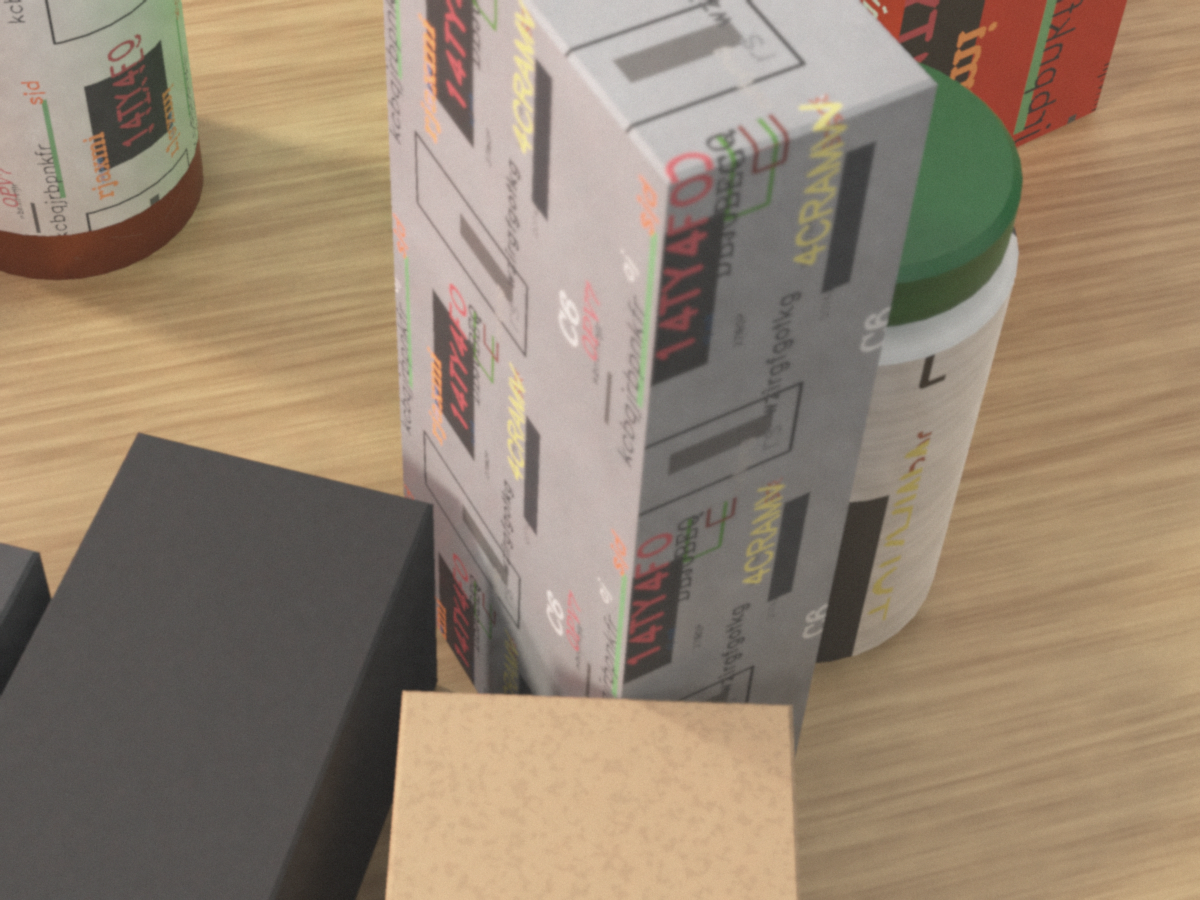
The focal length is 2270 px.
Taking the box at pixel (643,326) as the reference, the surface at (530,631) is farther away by 4.0 inches.
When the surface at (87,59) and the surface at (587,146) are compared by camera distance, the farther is the surface at (87,59).
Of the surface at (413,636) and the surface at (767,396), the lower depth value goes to the surface at (767,396).
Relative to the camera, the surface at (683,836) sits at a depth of 14.3 inches.
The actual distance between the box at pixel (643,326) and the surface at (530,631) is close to 4.5 inches.
